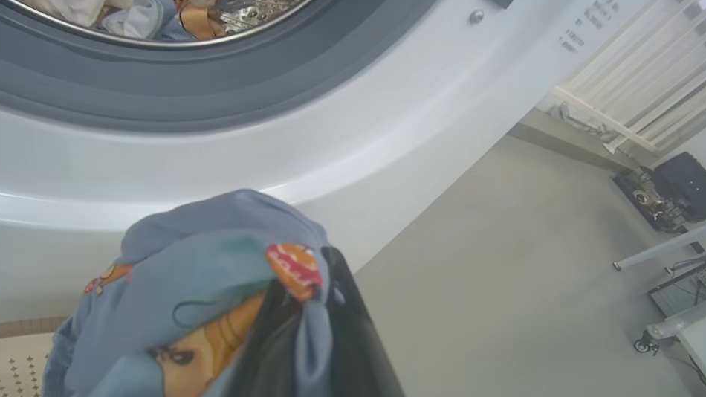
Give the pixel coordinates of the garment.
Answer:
(182,320)

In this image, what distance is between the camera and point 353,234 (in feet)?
1.237

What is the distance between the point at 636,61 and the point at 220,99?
1.920 meters

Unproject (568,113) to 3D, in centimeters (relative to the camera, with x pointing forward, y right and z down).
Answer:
(174.9, 100.4, -39.8)

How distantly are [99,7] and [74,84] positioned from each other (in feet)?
0.259

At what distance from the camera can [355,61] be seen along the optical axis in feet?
0.739

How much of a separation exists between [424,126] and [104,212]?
0.248 meters

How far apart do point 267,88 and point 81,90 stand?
113 mm

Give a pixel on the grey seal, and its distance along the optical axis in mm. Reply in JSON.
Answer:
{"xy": [159, 93], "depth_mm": 223}

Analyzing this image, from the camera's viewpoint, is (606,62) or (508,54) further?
(606,62)

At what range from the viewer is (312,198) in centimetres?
30.2

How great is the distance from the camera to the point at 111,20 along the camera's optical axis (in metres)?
0.245

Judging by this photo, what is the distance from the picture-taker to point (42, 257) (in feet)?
0.795

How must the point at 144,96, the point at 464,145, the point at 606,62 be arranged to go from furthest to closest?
the point at 606,62 > the point at 464,145 > the point at 144,96

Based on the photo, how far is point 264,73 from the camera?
0.242m

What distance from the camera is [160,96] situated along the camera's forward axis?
0.728 ft

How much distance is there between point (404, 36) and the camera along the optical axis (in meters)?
0.225

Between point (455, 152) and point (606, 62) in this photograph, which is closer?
point (455, 152)

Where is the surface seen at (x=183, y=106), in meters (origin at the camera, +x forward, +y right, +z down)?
(0.223, -0.110, -0.059)
